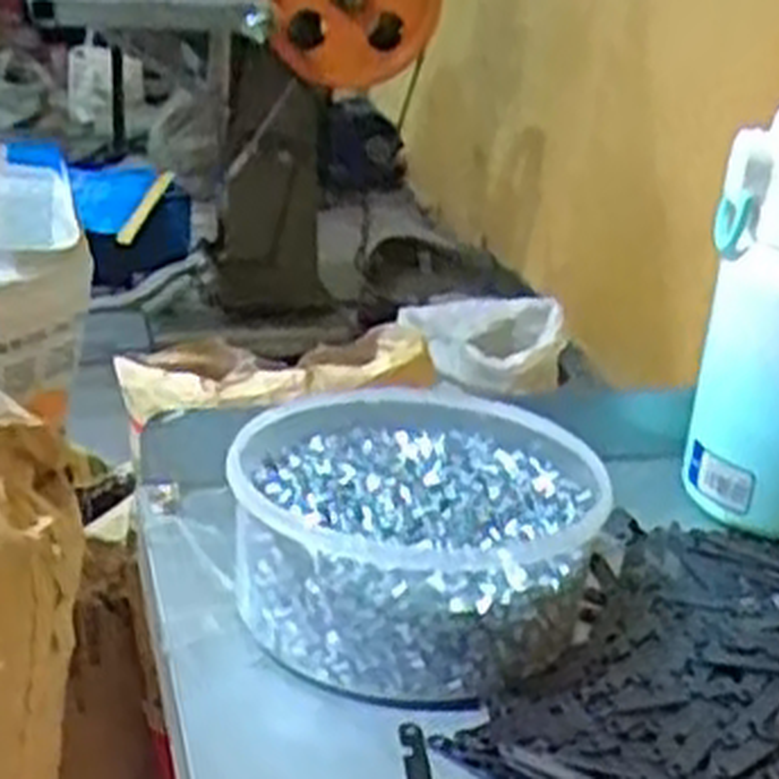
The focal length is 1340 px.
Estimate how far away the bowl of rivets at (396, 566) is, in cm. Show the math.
Opposite edges: (235, 513), (611, 513)
Real span ≈ 15.8 cm
Span in the image = 611 − 235 = 376 px
Depth = focal length × real span / span in the image = 1340 × 15.8 / 376 = 56.3 cm
